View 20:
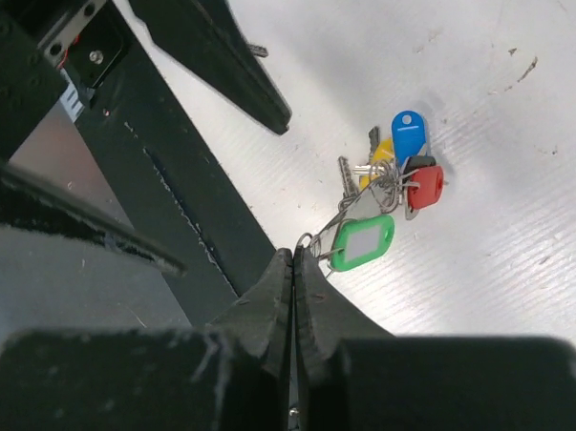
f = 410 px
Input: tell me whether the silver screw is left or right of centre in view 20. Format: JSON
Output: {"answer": "left"}
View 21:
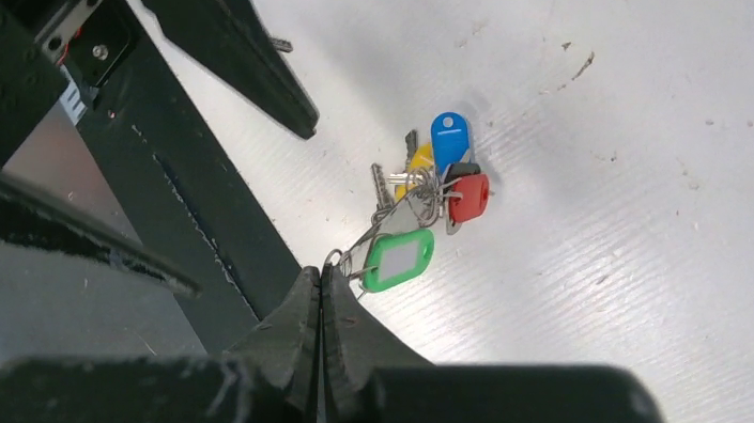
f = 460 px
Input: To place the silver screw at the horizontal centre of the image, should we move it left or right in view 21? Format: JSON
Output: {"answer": "right"}
